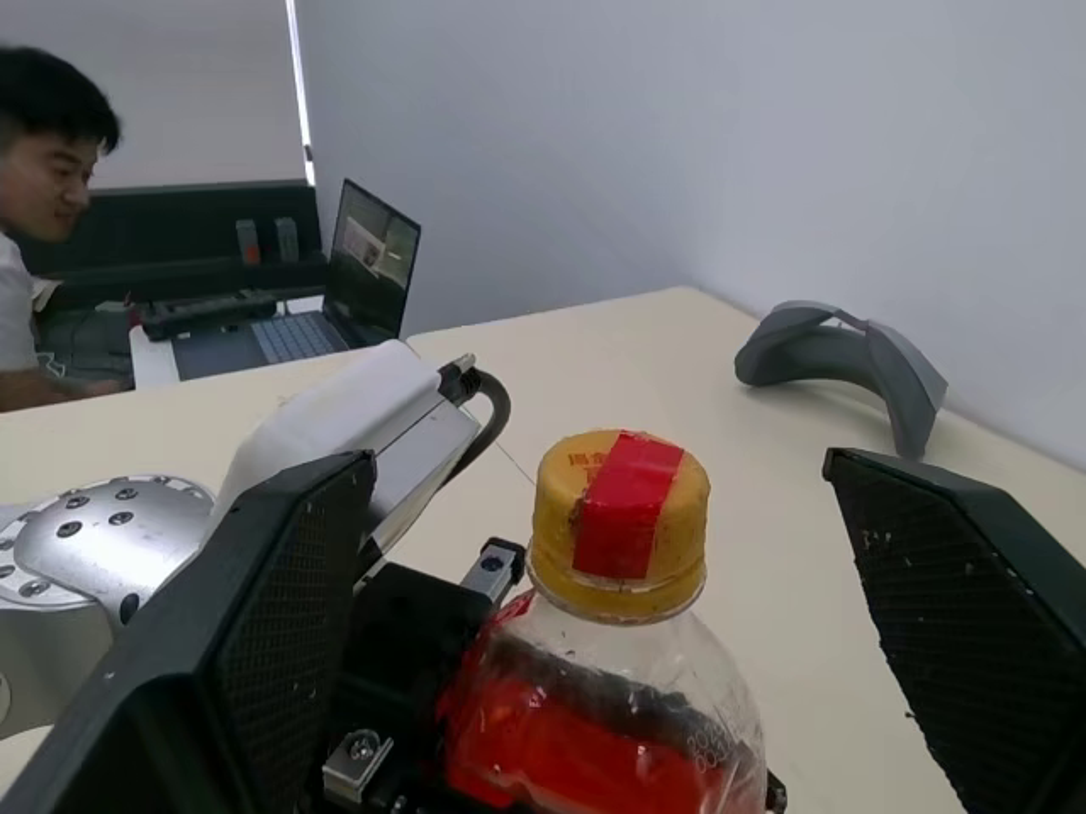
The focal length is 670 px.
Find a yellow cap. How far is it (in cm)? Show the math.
Pixel: (616, 555)
Endpoints: (614, 621), (622, 431)
Size in the image = sqrt((622 - 614)**2 + (621 - 431)**2) = 190 px
Physical size ~ 3.0 cm
Distance = focal length * physical size / size in the image = 670 * 3.0 / 190 = 10.6 cm
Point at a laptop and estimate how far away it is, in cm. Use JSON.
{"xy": [375, 246], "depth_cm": 88.9}
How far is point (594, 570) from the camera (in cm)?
10.0
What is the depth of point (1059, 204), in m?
0.491
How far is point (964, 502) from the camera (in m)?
0.074
